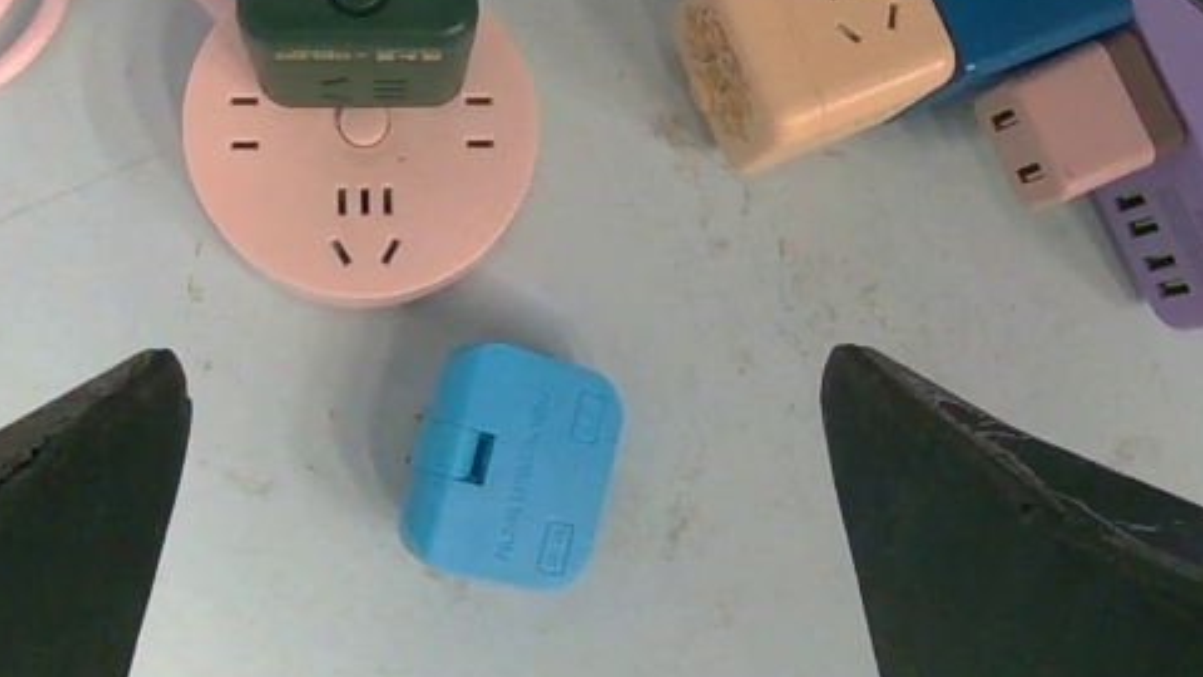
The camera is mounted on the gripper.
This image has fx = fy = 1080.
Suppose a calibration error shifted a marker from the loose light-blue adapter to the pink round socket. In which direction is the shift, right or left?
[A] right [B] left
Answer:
[B] left
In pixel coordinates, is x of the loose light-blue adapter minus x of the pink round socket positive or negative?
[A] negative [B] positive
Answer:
[B] positive
